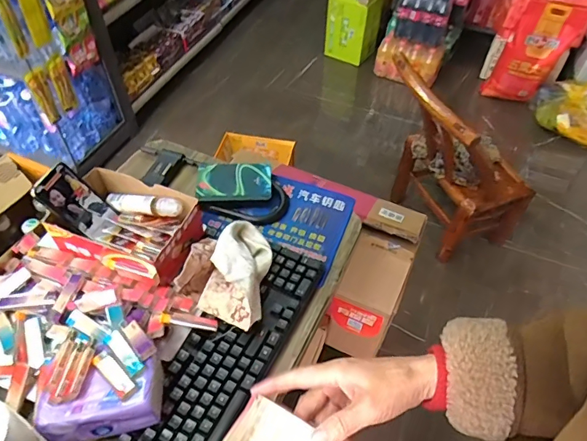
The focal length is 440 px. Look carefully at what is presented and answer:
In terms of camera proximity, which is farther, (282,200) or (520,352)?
(282,200)

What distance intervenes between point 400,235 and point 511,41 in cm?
143.9

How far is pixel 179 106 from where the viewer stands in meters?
2.04

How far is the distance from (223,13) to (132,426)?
215.2 centimetres

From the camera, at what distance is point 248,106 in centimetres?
215.2

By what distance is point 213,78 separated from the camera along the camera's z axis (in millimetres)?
2082

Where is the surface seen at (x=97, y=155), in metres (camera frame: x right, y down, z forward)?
(-0.788, -0.261, 1.788)

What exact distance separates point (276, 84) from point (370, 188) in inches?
32.48

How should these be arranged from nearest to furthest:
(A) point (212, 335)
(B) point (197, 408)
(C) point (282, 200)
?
(B) point (197, 408), (A) point (212, 335), (C) point (282, 200)

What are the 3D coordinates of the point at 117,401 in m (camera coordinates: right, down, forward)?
(-0.210, 0.216, 0.530)

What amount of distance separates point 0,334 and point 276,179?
1.676ft

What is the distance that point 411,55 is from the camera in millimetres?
2047

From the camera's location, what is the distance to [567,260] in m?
1.56

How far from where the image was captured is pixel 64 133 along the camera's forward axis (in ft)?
5.22

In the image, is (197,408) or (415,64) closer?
(197,408)

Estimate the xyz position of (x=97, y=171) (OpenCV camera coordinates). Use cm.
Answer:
(-32.8, -8.2, 74.3)

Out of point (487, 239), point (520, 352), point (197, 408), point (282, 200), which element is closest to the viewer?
point (520, 352)

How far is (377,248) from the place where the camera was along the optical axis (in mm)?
989

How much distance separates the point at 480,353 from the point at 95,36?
158.1 centimetres

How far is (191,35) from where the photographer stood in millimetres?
2099

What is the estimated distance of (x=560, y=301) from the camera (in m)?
1.56

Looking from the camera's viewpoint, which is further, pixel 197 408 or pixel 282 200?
pixel 282 200

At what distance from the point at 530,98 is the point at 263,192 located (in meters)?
1.71
